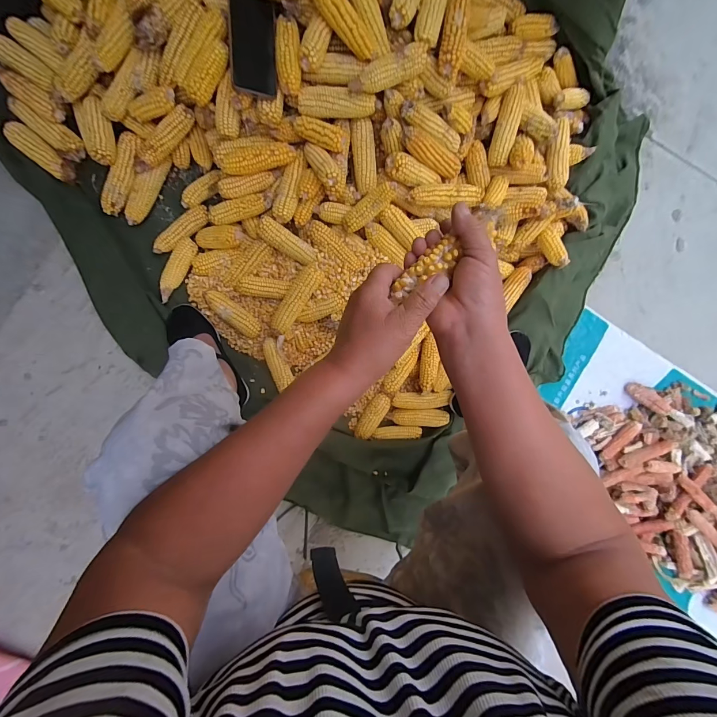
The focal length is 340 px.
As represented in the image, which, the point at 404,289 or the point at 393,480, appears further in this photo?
the point at 393,480

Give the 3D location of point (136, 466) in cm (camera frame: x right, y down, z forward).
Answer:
(-18.3, 8.9, 28.2)

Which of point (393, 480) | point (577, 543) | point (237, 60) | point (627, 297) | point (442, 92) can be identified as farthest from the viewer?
point (627, 297)

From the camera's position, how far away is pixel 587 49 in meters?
0.717

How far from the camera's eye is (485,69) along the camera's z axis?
0.656m

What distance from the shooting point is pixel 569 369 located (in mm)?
903

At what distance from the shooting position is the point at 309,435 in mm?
285

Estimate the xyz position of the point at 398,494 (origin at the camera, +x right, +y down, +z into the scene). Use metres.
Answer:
(0.097, 0.329, 0.830)

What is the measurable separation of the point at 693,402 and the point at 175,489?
123.8cm

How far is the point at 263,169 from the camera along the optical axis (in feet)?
2.160

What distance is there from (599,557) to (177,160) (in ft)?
3.103

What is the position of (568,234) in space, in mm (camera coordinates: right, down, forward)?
(520, -306, 849)

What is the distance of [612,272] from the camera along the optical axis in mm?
951

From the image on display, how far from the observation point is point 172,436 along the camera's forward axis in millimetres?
299

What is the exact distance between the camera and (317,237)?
28.30 inches

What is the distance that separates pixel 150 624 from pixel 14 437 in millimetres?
766

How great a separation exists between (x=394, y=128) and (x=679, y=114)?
991mm

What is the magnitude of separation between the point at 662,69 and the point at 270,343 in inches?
54.96

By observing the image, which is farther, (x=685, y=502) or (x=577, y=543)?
(x=685, y=502)

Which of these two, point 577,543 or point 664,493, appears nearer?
point 577,543

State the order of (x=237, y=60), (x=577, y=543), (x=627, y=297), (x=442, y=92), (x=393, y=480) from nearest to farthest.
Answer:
(x=577, y=543)
(x=237, y=60)
(x=442, y=92)
(x=393, y=480)
(x=627, y=297)

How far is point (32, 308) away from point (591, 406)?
52.03 inches

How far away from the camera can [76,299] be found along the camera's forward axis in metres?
0.714
